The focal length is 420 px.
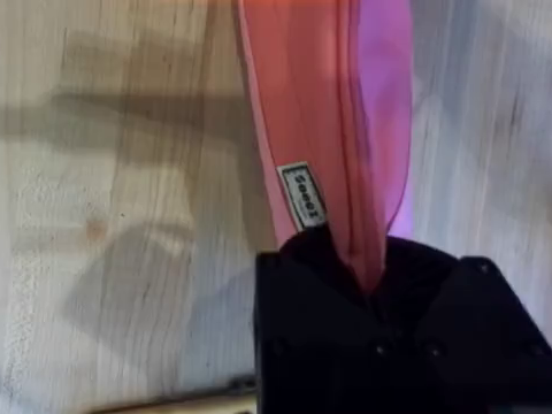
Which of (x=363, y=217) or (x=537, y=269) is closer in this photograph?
(x=363, y=217)

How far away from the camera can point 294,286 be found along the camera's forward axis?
5.67 inches

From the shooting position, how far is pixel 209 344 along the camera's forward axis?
23.8 centimetres

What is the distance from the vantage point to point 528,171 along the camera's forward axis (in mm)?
290

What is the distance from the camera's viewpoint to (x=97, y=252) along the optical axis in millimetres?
219

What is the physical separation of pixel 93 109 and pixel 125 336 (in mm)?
124

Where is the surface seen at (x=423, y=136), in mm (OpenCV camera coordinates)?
(91, -44, 268)

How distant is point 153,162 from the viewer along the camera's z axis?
0.737 ft

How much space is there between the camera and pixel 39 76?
0.21 meters

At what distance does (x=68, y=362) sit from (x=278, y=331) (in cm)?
15.3

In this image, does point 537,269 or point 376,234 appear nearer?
point 376,234

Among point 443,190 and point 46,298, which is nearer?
point 46,298

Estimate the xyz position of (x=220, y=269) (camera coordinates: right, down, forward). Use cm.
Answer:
(-3.2, 3.6, 23.7)

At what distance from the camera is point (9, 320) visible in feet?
0.69

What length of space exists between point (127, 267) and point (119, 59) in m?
0.11

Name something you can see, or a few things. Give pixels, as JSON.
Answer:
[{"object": "small label", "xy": [304, 196]}]

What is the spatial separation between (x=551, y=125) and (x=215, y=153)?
22.7 centimetres

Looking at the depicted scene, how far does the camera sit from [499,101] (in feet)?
0.92
